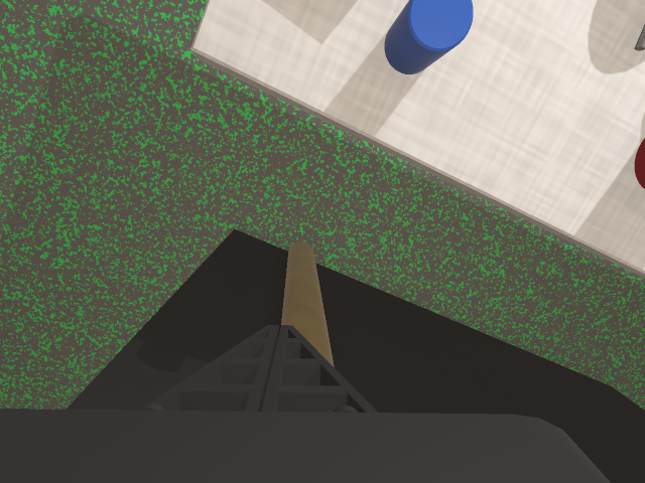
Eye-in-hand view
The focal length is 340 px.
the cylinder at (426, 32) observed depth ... 19.0 cm
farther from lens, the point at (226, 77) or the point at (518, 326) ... The point at (518, 326)
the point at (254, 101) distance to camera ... 109.4 cm
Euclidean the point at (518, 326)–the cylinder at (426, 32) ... 142.9 cm
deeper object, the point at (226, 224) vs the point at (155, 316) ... The point at (226, 224)
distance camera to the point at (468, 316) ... 132.1 cm
